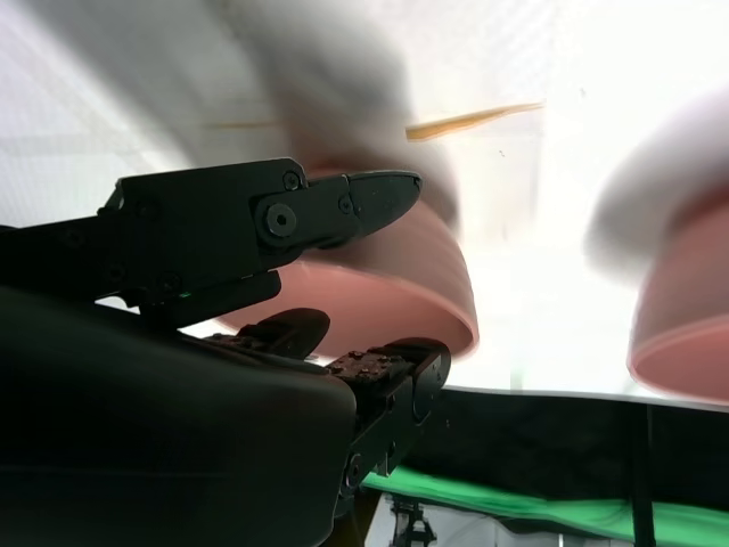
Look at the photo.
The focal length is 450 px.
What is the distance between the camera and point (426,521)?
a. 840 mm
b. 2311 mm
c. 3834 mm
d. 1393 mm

d.

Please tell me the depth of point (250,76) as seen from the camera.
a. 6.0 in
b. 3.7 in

a.

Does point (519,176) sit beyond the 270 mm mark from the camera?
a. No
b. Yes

a.

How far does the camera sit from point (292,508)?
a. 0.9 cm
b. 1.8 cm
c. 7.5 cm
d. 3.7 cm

c.

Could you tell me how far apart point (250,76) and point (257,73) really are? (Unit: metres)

0.004 m

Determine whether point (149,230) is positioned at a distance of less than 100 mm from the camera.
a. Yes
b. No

a.

